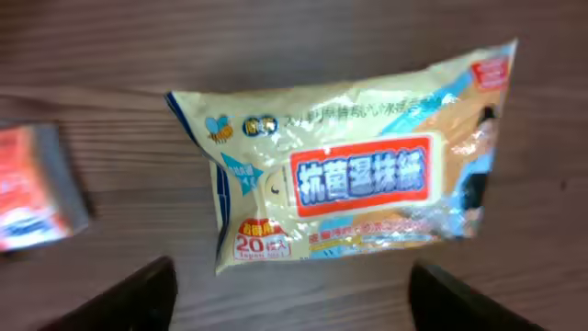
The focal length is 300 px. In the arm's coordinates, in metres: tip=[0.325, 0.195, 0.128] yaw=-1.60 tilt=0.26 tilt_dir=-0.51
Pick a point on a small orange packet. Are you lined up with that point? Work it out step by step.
Small orange packet: at (32, 188)
Spot straight below the gripper: (273, 192)
Offset right in the image ≈ -0.148 m
Offset up in the image ≈ 0.001 m
Image right, in the arm's axes = (cos(yaw), sin(yaw)) = (cos(-1.60), sin(-1.60)) = (-0.029, -1.000)
Image up, in the arm's axes = (-sin(yaw), cos(yaw)) = (1.000, -0.029)
Move = offset right × image right + offset up × image up = -0.148 × (-0.029, -1.000) + 0.001 × (1.000, -0.029) = (0.005, 0.148) m
New position = tip + move = (0.325, 0.195) + (0.005, 0.148) = (0.330, 0.343) m
Length of the move = √(0.005² + 0.148²) = 0.148 m
Lined up (within 0.02 m)? 0.148 ≥ 0.02, so no
